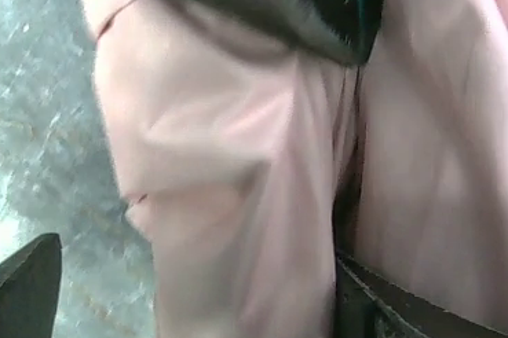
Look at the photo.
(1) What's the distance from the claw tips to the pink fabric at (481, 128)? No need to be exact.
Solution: Around 81 mm.
